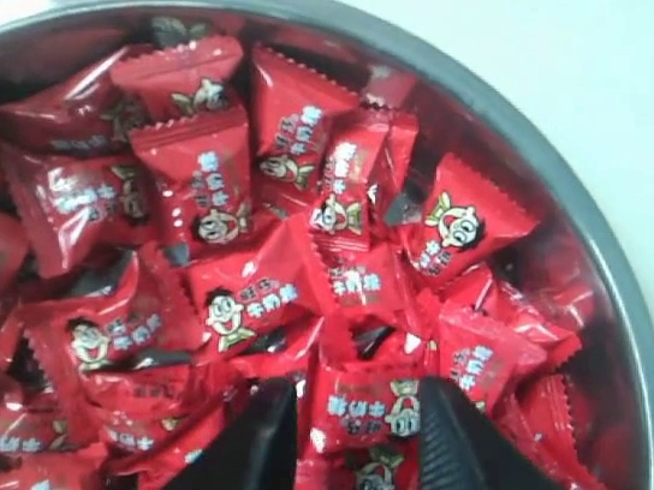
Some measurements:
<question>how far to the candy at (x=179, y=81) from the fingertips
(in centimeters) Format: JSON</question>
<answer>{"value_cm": 8.8}</answer>
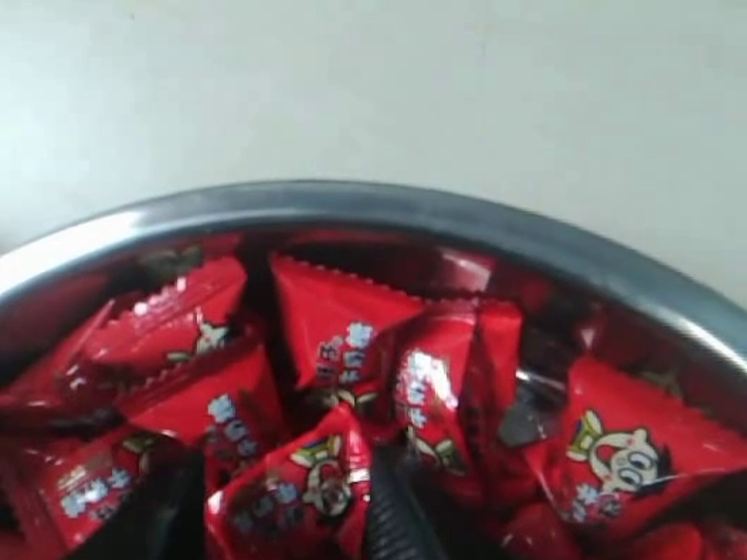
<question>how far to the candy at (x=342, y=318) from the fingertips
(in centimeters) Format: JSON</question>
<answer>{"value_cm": 3.2}</answer>
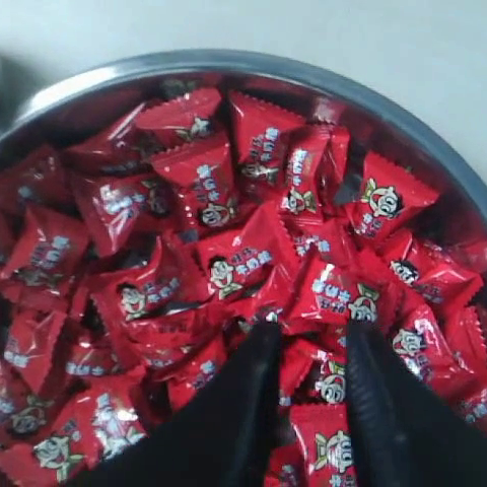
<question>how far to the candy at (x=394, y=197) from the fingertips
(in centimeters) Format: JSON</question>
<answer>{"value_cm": 8.0}</answer>
